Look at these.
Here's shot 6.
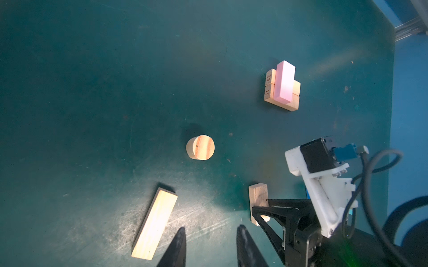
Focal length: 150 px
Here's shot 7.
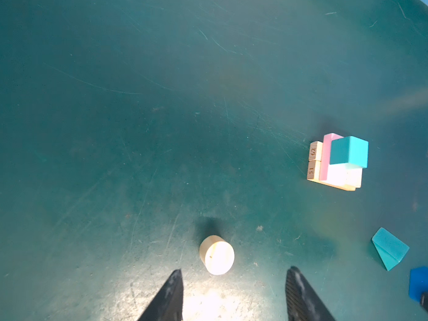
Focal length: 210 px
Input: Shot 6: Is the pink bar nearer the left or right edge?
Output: right
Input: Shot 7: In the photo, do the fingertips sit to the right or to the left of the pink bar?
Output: left
